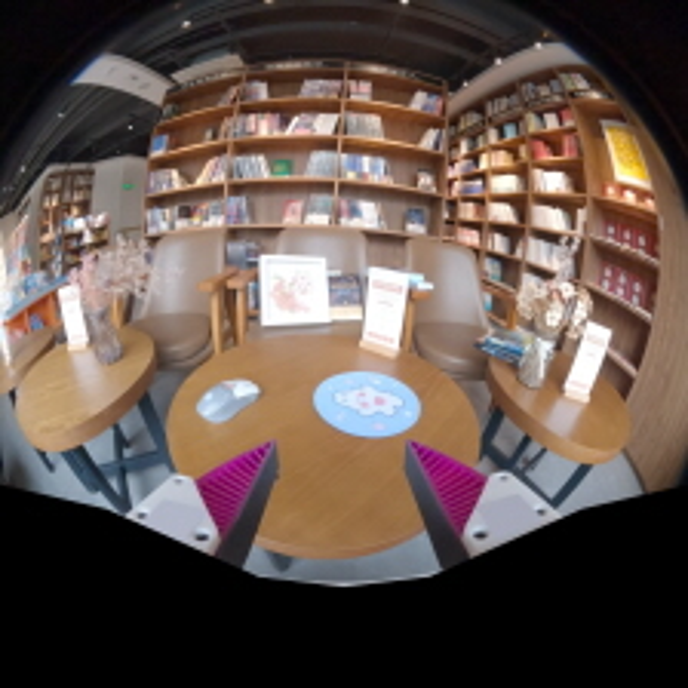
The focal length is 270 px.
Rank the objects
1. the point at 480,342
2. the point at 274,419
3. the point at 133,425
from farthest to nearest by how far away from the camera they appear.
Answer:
the point at 133,425, the point at 480,342, the point at 274,419

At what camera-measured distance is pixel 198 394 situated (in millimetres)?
466

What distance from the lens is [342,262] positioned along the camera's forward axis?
121.9 cm

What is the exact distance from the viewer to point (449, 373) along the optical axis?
3.076ft

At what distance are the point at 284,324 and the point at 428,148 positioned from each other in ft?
6.006

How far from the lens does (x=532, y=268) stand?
2143mm

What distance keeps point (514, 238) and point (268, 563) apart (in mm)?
3434

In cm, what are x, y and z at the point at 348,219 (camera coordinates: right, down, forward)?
(3.4, -93.8, 190.3)

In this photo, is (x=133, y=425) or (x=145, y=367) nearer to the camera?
(x=145, y=367)

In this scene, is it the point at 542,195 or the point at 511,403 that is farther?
the point at 542,195

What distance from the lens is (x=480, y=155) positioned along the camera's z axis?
2.512 m

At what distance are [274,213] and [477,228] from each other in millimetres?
2764

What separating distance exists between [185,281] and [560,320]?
1.458 metres

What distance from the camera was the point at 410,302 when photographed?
1010mm

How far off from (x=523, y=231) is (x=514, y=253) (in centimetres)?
30.4

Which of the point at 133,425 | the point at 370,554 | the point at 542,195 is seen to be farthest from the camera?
the point at 542,195

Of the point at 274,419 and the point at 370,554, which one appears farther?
the point at 274,419

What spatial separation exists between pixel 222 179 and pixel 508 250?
299.8 centimetres

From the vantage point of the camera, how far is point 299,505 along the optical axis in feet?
0.953

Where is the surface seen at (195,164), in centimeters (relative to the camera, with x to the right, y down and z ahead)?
(-133.8, -160.0, 171.0)

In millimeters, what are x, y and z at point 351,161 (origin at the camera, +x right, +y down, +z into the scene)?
(57, -1373, 1698)

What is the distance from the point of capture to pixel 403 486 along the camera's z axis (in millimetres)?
329

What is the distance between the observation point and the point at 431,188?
6.174 feet
